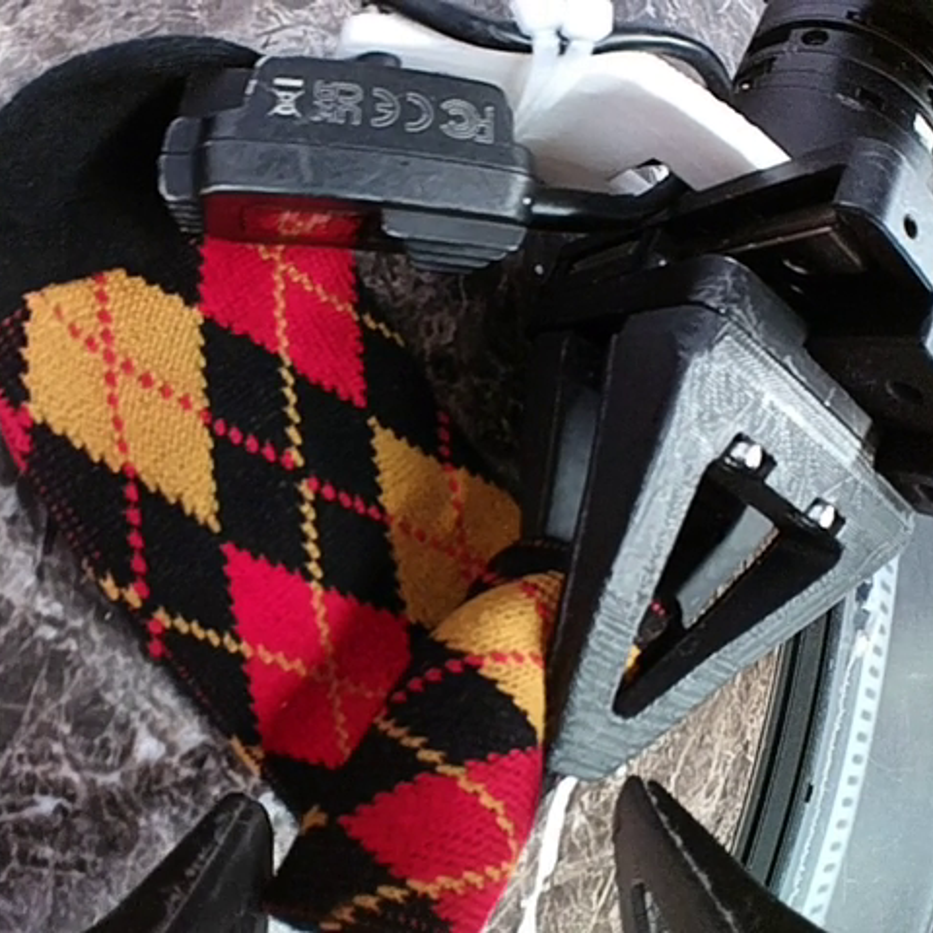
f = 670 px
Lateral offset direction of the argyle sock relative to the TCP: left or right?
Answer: Left.
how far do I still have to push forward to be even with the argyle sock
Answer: Around 3.9 cm.
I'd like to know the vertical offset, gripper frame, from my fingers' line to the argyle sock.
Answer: Up 4.4 cm.
